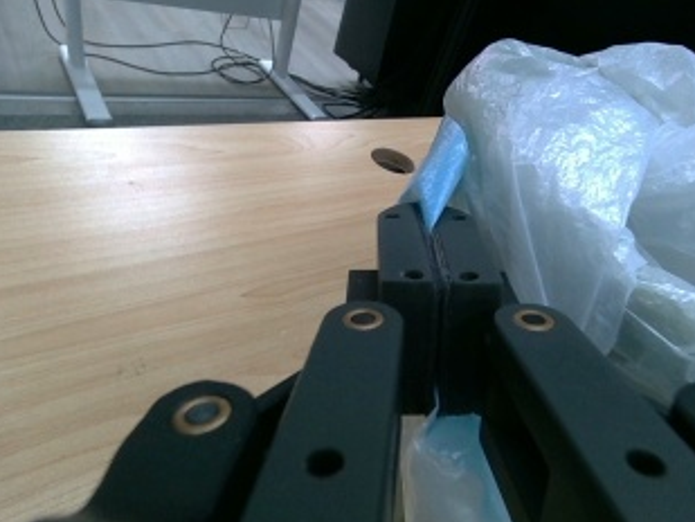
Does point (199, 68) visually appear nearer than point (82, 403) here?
No

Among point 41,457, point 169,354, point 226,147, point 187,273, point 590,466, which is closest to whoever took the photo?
point 590,466

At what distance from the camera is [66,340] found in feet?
0.879

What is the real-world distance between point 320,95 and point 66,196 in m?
1.900

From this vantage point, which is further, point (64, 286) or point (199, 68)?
point (199, 68)

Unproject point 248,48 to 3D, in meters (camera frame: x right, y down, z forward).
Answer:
(-0.445, -0.970, 2.267)

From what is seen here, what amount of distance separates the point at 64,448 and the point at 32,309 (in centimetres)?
8.7

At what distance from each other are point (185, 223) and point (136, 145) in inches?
4.19

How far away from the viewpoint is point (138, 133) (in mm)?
428

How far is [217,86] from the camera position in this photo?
6.302ft

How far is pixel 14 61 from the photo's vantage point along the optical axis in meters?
1.635

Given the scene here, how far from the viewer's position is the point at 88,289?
29.6 cm

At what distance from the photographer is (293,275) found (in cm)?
34.8

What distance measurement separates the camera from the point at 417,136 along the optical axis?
57.8cm

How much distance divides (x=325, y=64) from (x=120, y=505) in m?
2.595

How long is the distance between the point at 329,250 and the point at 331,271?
0.87 inches

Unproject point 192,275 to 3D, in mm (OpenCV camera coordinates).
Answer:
(-99, 9, 324)

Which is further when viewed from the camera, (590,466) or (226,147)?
(226,147)

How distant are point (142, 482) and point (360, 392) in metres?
0.026

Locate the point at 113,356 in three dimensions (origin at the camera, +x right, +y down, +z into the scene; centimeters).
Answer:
(-12.2, 5.0, 26.8)

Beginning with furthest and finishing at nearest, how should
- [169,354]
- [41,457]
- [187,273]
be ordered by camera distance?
[187,273], [169,354], [41,457]

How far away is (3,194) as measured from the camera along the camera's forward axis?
33.6cm

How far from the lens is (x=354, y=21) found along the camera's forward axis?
6.684 ft
